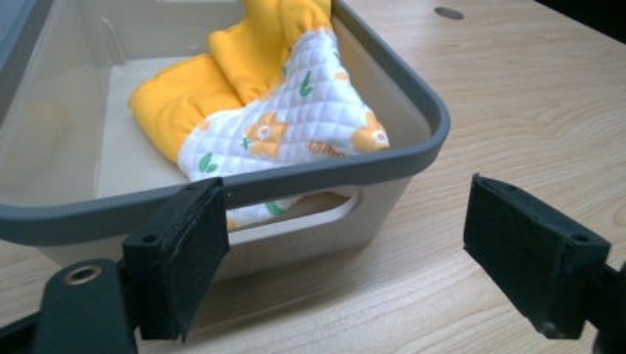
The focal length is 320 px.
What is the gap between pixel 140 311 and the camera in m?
0.065

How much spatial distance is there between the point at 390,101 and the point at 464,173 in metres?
0.112

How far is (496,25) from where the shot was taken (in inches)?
19.71

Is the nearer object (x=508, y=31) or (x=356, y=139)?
(x=356, y=139)

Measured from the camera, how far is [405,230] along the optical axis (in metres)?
0.214

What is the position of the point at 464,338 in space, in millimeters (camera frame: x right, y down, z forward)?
(81, 87, 171)

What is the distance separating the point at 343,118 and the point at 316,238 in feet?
0.204

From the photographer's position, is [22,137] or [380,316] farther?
[380,316]

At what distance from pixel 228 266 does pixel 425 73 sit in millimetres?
315

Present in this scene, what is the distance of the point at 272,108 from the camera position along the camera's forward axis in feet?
0.661

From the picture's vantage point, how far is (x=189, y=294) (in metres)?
0.071

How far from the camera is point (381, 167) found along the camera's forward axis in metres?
0.128

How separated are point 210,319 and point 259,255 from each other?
42 mm

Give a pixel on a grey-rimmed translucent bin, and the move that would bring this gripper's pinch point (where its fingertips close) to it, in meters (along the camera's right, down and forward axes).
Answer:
(412, 89), offset (0.044, -0.055, 0.059)

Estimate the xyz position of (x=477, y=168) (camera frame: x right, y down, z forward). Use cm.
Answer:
(13.6, -0.7, 26.5)

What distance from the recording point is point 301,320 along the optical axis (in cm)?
16.8

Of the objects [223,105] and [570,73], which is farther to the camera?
[570,73]

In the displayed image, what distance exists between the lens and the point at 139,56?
0.304 meters
